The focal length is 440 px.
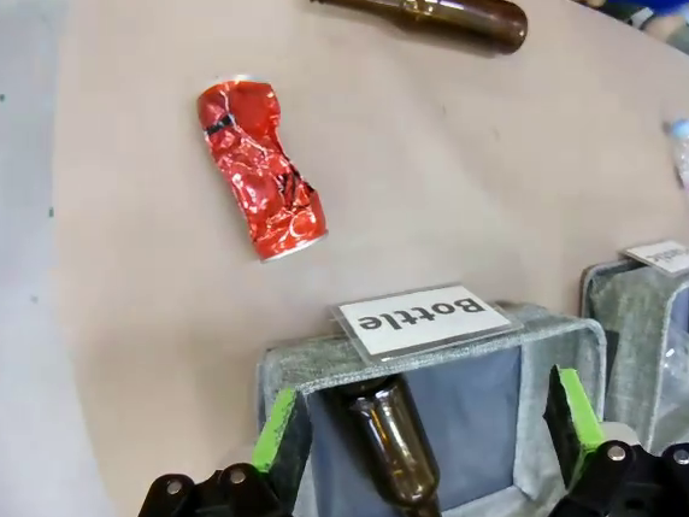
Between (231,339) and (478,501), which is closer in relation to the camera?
(231,339)

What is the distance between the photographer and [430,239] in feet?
1.175

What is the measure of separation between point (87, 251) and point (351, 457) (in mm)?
261

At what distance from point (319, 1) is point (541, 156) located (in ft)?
0.831

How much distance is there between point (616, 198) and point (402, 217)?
0.280 meters

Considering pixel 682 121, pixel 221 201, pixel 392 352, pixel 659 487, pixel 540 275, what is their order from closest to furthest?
pixel 659 487, pixel 392 352, pixel 221 201, pixel 540 275, pixel 682 121

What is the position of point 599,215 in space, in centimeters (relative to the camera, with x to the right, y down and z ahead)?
(27.9, -5.0, 42.3)

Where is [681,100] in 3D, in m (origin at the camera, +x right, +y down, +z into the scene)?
(0.509, -0.245, 0.492)

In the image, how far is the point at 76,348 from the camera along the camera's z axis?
27.4cm

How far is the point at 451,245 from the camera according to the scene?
0.364 meters

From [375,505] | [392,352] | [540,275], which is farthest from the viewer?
[540,275]

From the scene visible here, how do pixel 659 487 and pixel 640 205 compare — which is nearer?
pixel 659 487

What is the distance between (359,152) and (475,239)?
0.127 meters

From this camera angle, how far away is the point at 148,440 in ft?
0.954

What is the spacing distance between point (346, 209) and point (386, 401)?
0.147m

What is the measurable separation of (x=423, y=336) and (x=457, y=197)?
140mm

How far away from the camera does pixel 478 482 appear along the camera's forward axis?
1.228 ft

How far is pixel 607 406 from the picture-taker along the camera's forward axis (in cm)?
36.6

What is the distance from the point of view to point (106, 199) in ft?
0.923

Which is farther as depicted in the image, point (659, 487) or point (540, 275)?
point (540, 275)

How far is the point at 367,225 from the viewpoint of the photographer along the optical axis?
0.341 meters

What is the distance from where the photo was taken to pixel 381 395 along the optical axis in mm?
288

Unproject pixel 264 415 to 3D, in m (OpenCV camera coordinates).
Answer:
(-0.059, 0.114, 0.301)
